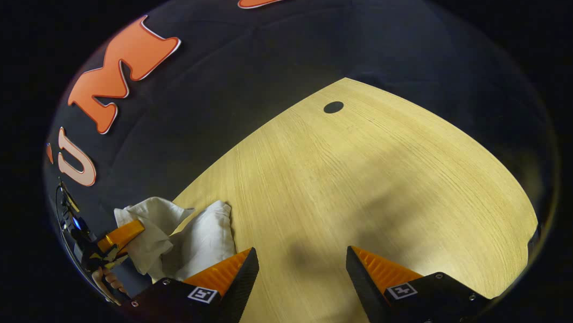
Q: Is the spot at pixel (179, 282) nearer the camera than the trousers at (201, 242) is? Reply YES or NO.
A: YES
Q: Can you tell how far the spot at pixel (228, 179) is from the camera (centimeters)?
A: ~49.4 cm
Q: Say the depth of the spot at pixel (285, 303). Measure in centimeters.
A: ~17.9 cm
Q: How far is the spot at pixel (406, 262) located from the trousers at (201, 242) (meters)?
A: ~0.371 m
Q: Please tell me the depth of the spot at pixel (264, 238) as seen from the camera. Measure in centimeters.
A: ~28.4 cm
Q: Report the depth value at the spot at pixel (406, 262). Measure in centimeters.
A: ~13.6 cm
